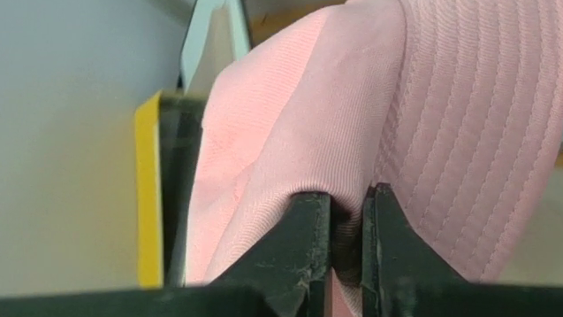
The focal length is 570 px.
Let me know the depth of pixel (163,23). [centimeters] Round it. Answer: 101
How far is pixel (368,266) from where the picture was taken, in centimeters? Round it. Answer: 9
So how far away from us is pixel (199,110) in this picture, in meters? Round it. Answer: 0.73
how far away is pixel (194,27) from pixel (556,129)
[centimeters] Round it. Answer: 81
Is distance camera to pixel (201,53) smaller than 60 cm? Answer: no
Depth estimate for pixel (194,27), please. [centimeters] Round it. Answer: 90
